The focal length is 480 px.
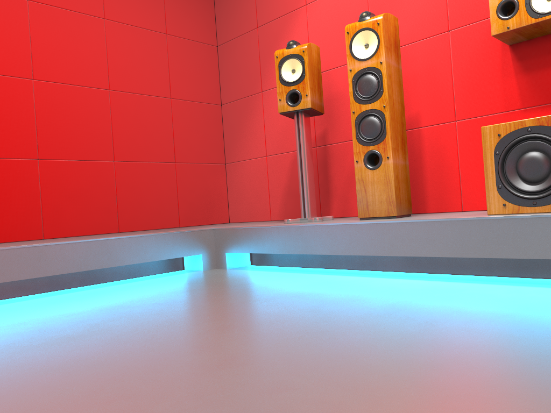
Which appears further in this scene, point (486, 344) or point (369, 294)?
point (369, 294)

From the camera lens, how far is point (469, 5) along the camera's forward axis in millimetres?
2548

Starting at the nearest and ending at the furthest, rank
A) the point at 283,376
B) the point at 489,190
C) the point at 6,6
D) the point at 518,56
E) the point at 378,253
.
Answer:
1. the point at 283,376
2. the point at 489,190
3. the point at 378,253
4. the point at 518,56
5. the point at 6,6

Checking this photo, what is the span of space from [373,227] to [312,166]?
840mm

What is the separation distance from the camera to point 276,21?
140 inches

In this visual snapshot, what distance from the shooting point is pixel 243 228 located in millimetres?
2714

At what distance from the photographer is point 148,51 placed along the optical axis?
357 cm

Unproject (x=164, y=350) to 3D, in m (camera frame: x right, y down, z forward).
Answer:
(-0.28, 0.36, 1.19)

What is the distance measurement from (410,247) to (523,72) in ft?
3.76

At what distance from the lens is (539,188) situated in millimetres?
1790

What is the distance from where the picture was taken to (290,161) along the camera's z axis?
351cm

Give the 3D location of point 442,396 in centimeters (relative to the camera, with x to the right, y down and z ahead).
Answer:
(28, 32, 80)

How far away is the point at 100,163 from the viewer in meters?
3.25

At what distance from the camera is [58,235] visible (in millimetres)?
3033

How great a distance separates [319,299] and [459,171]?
136cm

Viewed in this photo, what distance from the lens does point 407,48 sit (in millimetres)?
2813

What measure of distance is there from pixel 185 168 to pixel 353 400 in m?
3.12

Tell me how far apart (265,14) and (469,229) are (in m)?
2.52

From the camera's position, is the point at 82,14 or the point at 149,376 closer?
the point at 149,376

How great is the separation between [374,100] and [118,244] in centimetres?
149

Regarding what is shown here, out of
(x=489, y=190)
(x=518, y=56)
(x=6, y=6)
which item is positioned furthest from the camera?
(x=6, y=6)

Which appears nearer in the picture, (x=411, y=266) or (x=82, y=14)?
(x=411, y=266)

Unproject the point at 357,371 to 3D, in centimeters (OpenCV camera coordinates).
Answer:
(16, 33, 94)
